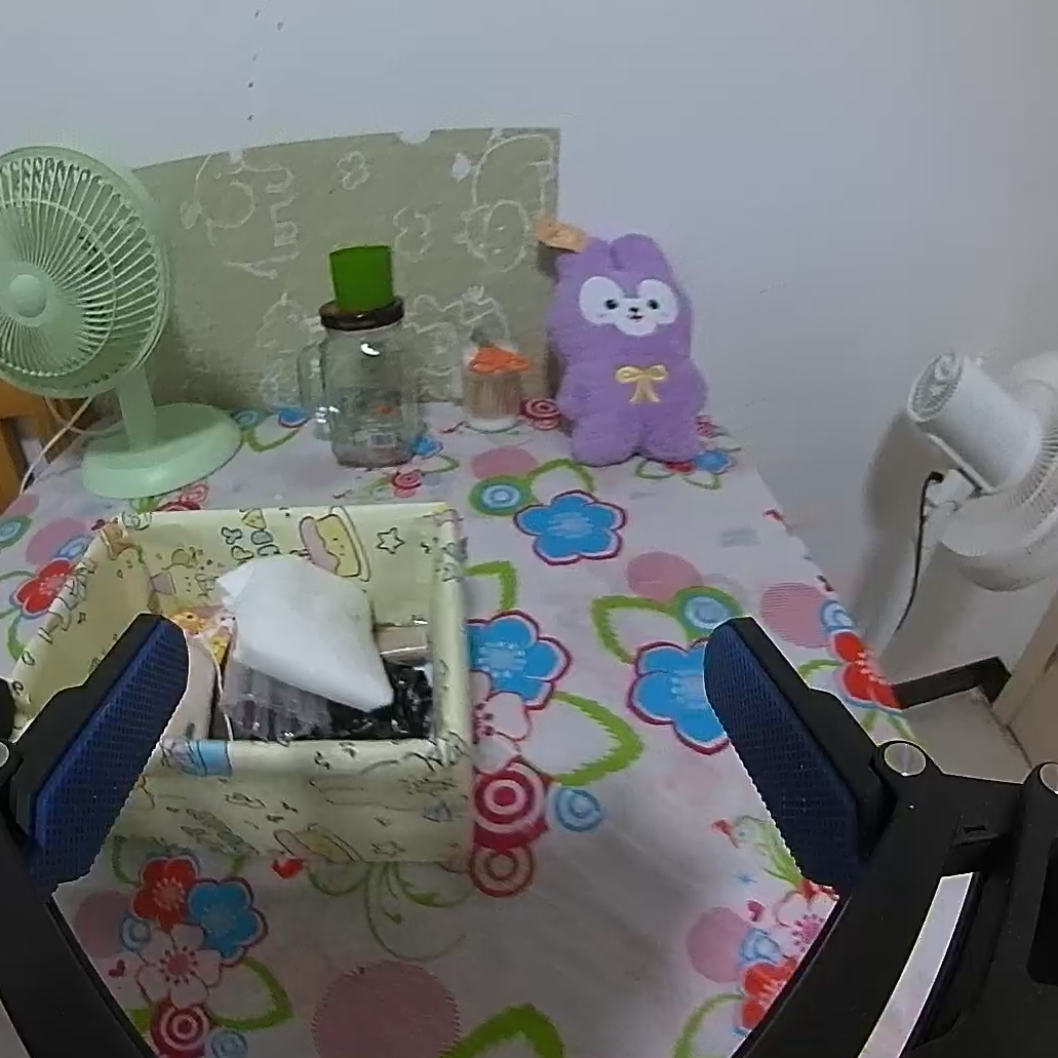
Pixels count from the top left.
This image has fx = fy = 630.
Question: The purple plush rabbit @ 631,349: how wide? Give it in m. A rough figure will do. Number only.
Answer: 0.13

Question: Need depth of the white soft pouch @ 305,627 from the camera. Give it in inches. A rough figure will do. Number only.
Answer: 10

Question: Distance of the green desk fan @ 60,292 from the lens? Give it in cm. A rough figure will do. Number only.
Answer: 40

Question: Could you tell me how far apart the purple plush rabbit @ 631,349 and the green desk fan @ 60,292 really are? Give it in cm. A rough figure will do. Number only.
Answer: 46

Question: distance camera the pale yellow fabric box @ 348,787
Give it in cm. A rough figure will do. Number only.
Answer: 20

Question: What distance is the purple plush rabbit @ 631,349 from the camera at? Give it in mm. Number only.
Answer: 522

